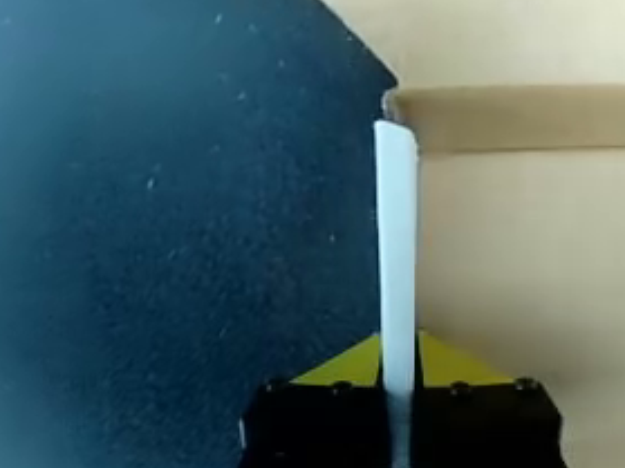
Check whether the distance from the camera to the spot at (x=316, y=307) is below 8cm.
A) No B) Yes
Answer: A
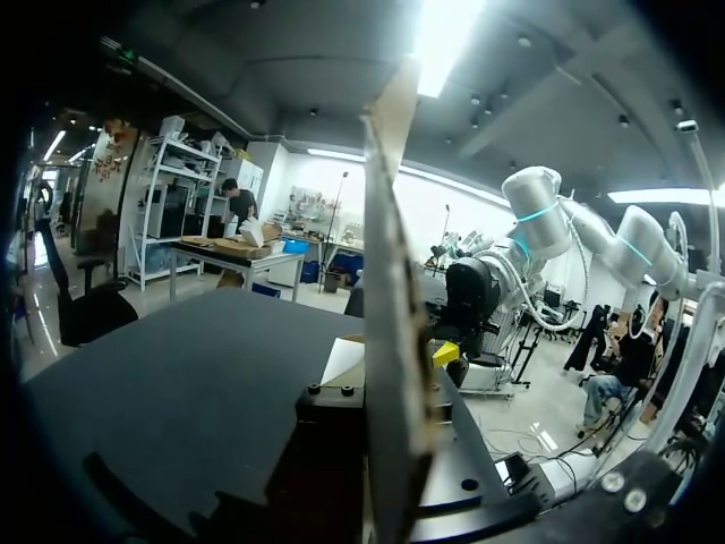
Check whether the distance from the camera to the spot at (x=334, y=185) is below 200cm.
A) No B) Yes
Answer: A
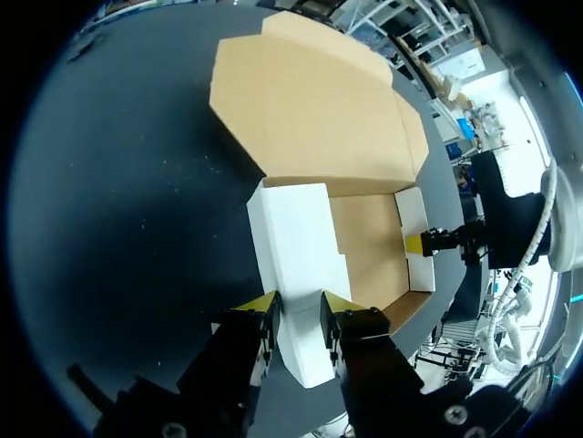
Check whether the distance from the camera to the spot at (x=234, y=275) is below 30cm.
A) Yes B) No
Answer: A
